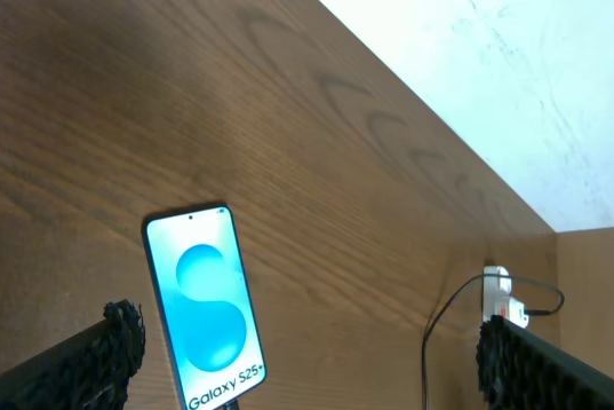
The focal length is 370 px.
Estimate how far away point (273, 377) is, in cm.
33.9
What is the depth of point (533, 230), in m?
0.881
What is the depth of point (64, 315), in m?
0.238
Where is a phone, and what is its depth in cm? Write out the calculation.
Position in the image: (189, 234)
Edges: (161, 317), (249, 297)
Size in pixels = √((249 - 161)² + (317 - 297)²) = 90 px
Physical size ≈ 7.3 cm
Distance = focal length · physical size / size in pixels = 370 · 7.3 / 90 = 30.0 cm
